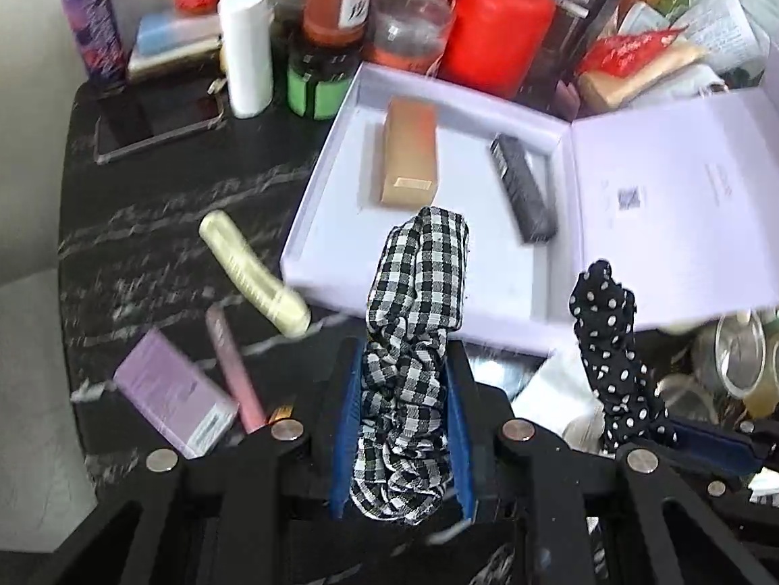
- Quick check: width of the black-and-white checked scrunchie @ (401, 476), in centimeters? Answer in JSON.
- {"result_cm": 2.2}
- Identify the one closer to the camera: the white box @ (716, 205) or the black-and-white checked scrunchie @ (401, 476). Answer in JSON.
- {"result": "black-and-white checked scrunchie"}
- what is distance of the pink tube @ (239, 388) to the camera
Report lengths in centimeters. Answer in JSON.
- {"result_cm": 26.1}
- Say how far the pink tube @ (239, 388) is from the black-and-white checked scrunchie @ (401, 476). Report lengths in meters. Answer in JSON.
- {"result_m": 0.199}
